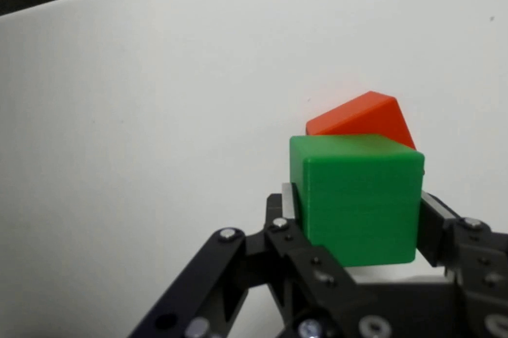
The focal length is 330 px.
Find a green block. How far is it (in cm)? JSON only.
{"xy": [356, 171], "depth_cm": 13.9}
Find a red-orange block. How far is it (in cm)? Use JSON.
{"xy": [369, 114], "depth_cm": 18.1}
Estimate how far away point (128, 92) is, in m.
0.224
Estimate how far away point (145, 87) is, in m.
0.223
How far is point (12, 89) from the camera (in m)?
0.223
